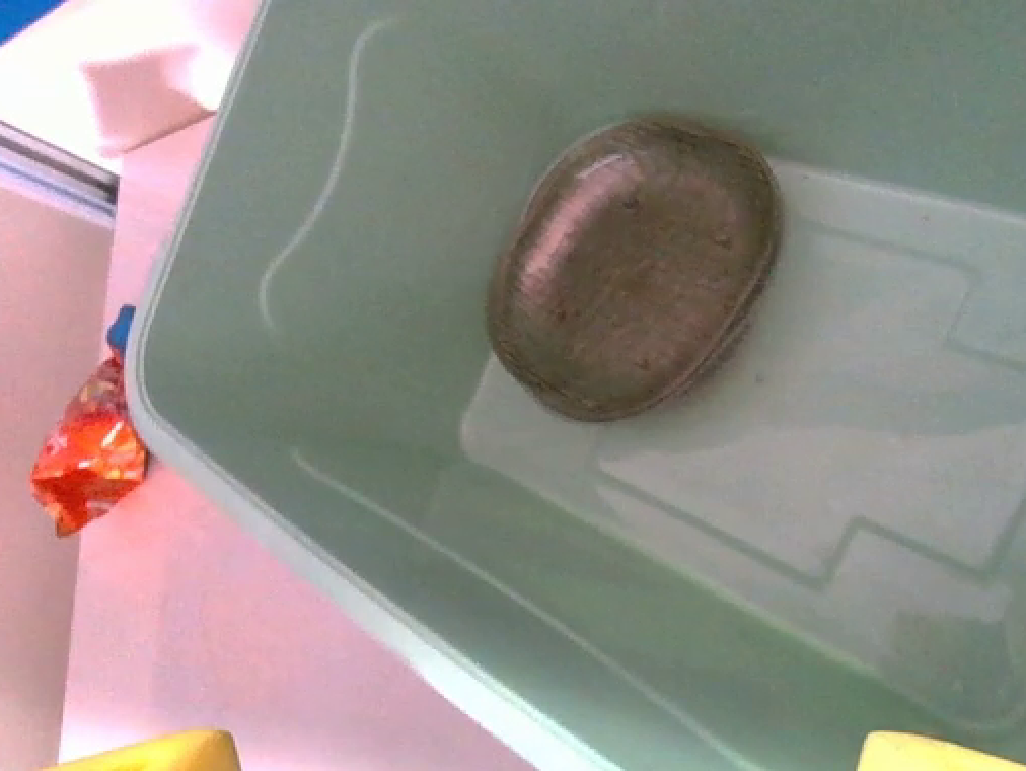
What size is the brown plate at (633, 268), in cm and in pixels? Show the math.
Real size ≈ 15.2 cm
Edges: (564, 415), (704, 126)
Size in pixels = √((704 - 564)² + (415 - 126)²) = 321 px
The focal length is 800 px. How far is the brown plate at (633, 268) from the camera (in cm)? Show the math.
Distance from the camera = focal length × real size / size in pixels = 800 × 15.2 / 321 = 37.9 cm
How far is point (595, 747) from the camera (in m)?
0.194
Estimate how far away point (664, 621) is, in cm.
31.2
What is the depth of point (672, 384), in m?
0.365
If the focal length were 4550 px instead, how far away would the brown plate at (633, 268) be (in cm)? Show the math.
Distance from the camera = focal length × real size / size in pixels = 4550 × 15.2 / 321 = 215.5 cm
